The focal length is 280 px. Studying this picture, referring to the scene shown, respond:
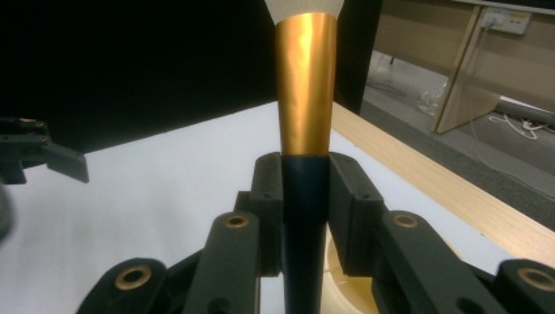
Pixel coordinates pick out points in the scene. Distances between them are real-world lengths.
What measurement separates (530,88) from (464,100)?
0.356m

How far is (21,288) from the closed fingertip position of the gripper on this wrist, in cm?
31.2

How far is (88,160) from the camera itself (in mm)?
422

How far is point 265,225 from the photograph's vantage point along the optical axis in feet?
0.223

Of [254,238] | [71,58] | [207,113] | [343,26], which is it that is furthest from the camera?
[343,26]

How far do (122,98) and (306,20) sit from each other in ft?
1.567

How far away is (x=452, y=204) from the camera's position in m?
0.365

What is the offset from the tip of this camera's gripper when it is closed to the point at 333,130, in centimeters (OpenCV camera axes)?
(8.7, -5.5, 36.6)

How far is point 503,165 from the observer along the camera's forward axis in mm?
1432

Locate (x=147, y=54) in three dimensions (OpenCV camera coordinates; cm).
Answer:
(-20.8, -16.7, 45.6)

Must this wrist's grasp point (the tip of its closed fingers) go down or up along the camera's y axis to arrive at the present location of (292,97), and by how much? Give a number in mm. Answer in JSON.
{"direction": "up", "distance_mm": 26}

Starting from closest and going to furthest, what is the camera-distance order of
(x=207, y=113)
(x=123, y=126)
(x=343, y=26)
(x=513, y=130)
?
(x=123, y=126)
(x=207, y=113)
(x=343, y=26)
(x=513, y=130)

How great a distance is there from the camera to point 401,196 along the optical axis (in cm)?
35.1

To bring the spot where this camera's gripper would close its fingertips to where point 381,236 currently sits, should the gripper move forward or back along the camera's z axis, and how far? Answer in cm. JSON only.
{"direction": "back", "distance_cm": 4.5}

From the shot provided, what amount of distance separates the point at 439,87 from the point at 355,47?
1347mm

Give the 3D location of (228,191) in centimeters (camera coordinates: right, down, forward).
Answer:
(-6.1, 4.3, 36.5)

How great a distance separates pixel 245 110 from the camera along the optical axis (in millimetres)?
540

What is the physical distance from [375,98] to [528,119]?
0.929 metres

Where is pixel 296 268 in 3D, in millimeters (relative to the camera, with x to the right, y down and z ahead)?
(6, 34, 88)

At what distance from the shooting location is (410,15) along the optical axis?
1565mm

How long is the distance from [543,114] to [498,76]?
721 millimetres

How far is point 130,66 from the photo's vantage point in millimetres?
453

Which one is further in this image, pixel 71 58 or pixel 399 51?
pixel 399 51

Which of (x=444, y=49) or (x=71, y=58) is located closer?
(x=71, y=58)

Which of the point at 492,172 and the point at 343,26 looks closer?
the point at 343,26

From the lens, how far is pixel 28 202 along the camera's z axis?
353 millimetres

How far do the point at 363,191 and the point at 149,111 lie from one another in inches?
19.88
